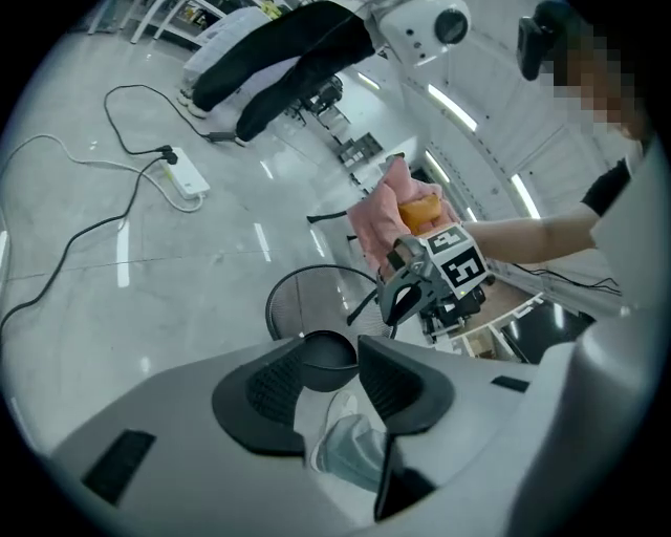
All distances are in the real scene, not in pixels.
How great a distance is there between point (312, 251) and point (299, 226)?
0.152 metres

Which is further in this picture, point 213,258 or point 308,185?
point 308,185

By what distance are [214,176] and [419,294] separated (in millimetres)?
737

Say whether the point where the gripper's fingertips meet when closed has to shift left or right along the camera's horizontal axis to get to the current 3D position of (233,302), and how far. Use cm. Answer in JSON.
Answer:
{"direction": "left", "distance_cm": 27.0}

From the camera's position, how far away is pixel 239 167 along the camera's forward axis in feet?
1.971

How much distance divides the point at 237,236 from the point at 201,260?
15.2 cm

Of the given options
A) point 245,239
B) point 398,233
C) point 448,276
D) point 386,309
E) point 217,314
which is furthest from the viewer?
point 398,233

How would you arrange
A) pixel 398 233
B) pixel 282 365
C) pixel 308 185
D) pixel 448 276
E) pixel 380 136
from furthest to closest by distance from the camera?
pixel 380 136 → pixel 308 185 → pixel 398 233 → pixel 448 276 → pixel 282 365

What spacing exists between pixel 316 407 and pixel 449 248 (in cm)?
52.7

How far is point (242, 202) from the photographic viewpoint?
537mm

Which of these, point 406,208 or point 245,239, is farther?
point 406,208

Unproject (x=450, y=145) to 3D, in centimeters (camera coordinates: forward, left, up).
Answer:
(319.5, -324.7, 333.9)

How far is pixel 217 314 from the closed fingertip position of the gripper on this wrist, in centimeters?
35.7

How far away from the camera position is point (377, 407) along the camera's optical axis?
84 mm

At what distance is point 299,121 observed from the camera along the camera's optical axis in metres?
2.578

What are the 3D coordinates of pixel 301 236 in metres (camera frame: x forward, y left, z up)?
(0.767, 0.164, 0.137)

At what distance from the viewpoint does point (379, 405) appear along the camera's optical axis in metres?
0.084

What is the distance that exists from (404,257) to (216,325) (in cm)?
41.7

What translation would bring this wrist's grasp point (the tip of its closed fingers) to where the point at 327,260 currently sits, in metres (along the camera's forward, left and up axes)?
(0.756, 0.045, 0.073)

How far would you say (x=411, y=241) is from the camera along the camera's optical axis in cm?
24.4

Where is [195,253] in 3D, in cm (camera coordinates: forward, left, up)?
(32.6, 35.4, 2.8)

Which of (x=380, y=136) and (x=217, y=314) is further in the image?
(x=380, y=136)

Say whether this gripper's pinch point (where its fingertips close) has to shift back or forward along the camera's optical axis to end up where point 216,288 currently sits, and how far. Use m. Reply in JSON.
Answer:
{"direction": "forward", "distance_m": 0.230}

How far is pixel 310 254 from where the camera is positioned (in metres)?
0.761

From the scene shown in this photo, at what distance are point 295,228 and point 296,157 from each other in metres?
1.028

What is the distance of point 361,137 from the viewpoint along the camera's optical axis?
4.102 m

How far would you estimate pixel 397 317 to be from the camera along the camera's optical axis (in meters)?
0.265
